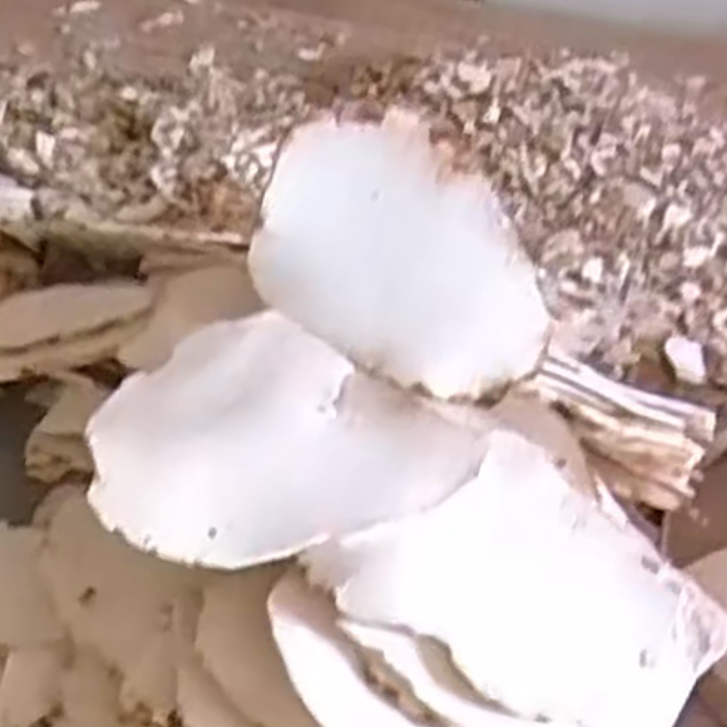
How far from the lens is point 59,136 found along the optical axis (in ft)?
3.20

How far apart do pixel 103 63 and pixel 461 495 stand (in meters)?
0.74

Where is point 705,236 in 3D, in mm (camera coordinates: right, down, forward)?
(266, -96, 942)

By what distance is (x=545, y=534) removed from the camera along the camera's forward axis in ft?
1.73

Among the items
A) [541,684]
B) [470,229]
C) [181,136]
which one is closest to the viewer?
[541,684]

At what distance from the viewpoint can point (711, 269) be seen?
91.9 centimetres

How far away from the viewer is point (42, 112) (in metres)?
1.00

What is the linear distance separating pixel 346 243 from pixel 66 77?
584 mm

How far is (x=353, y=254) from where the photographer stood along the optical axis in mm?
586

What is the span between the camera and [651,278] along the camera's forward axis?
2.979 feet

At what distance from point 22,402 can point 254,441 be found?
0.874 ft

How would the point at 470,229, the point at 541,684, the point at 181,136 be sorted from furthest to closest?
the point at 181,136
the point at 470,229
the point at 541,684

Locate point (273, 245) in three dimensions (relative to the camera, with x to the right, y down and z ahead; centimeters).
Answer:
(-4.7, -5.9, 59.1)

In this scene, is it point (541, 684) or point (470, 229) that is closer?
point (541, 684)

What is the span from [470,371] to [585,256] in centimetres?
33.9

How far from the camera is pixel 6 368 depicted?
62.5cm

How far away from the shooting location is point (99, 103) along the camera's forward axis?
1032 mm

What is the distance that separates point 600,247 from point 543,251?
0.143 ft

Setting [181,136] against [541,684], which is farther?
[181,136]

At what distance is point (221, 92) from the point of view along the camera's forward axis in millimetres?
1026

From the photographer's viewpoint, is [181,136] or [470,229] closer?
[470,229]

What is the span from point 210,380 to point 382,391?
0.09 metres

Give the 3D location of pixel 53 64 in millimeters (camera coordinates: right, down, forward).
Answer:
(-289, -274, 1088)
